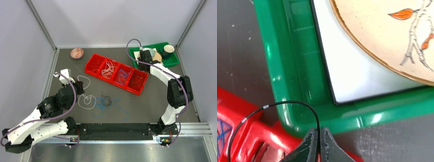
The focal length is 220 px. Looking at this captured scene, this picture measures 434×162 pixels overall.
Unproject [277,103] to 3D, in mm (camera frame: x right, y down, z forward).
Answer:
(-36, 17, 162)

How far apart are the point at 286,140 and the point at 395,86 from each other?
11.7 centimetres

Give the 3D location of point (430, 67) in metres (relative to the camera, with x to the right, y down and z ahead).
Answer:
(0.097, -0.012, 0.198)

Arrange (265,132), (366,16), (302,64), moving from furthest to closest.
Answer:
(302,64) → (366,16) → (265,132)

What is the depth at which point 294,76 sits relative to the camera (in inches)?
7.72

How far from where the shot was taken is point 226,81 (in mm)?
226

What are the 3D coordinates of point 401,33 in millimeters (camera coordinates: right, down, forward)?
(70, -44, 202)

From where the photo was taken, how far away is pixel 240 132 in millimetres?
147

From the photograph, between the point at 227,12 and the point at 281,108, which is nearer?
the point at 281,108

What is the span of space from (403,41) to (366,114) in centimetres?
8.2

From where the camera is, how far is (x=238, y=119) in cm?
14.8

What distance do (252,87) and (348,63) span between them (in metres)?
0.104

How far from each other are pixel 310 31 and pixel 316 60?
2.9 centimetres

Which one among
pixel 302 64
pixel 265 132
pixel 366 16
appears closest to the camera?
pixel 265 132

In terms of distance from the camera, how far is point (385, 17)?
0.659 feet

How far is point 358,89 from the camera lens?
0.203m

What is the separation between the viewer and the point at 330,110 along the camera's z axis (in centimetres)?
19.4

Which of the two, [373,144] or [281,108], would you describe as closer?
[281,108]

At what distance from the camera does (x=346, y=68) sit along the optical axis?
20.3cm

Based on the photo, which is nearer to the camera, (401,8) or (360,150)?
(401,8)

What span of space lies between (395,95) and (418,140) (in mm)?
70

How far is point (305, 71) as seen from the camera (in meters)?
0.223

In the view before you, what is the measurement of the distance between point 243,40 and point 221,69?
0.126 feet
